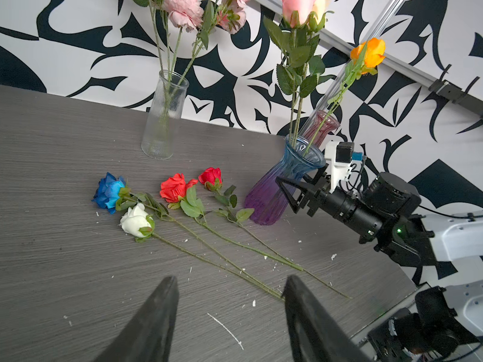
Splitting the image down the middle, would the left piece hold less or more of the white rose at pixel [134, 220] than the right piece?
Answer: More
On a centred gripper, which side is a bumper pad against the white rose at pixel [134, 220] least needed, right or left?
Answer: Right
